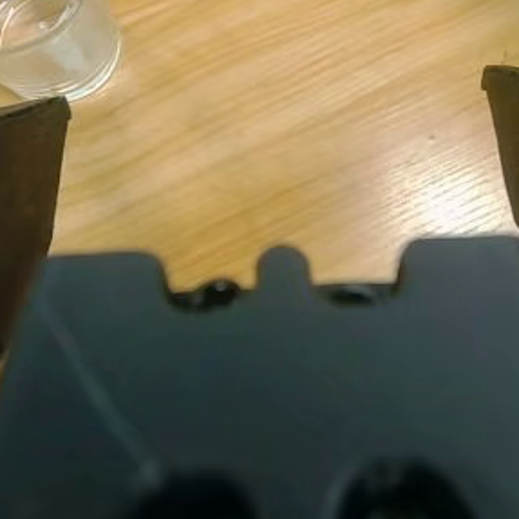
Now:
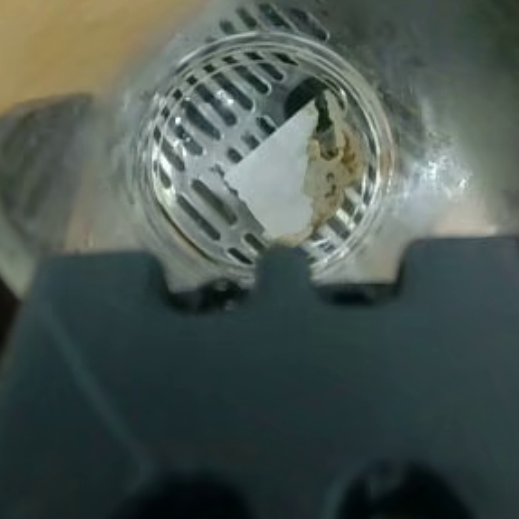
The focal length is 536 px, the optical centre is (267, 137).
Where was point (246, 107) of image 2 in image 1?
out of view
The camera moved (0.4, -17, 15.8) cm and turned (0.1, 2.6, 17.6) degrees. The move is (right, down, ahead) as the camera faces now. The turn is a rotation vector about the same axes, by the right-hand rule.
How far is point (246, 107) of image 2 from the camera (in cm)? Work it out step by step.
Match in image 1: out of view, so can't triangulate
Depth: about 13.7 cm
